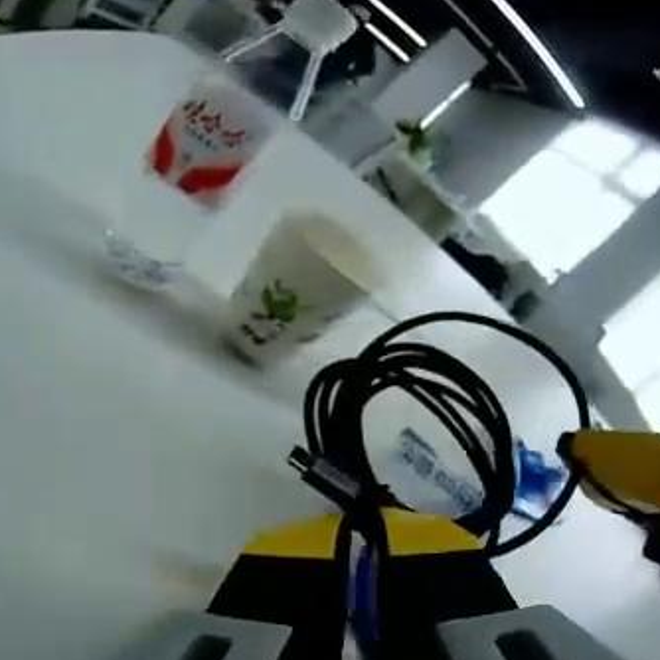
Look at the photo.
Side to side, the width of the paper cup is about 0.05 m.
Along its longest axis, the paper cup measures 0.10 m.
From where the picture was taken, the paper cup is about 0.21 m away.
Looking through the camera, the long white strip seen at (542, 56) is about 3.10 m away.
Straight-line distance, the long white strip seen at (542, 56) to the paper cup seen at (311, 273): 4.36 m.
